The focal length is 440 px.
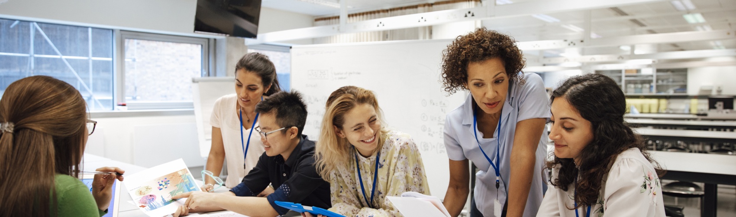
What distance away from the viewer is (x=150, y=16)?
503cm

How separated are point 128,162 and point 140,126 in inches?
17.0

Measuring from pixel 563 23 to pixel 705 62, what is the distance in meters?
3.76

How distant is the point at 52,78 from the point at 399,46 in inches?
119

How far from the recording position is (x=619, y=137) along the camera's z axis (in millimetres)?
1184

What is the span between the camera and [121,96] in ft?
17.1

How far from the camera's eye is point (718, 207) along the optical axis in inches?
180

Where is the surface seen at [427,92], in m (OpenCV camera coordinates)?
(0.51, -0.13, 3.77)

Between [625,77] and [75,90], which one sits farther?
[625,77]

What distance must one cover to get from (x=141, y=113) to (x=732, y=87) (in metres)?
12.5

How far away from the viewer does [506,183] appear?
1.59m

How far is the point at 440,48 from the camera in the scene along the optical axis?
3.69 metres

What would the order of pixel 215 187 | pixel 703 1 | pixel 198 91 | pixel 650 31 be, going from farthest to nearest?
pixel 650 31, pixel 703 1, pixel 198 91, pixel 215 187

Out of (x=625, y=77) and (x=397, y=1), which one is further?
(x=625, y=77)

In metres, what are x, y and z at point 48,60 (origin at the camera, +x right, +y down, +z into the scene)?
(-3.36, -0.51, 4.68)

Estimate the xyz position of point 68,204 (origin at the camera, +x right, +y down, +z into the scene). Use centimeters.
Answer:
(-77, 25, 115)

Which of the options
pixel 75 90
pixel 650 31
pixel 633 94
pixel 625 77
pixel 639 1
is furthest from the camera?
pixel 625 77

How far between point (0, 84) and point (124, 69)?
45.1 inches

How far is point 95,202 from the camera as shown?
48.4 inches

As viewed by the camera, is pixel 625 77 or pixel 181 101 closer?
pixel 181 101

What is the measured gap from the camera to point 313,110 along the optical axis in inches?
178

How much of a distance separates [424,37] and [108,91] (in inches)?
155

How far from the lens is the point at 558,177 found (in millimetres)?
1324
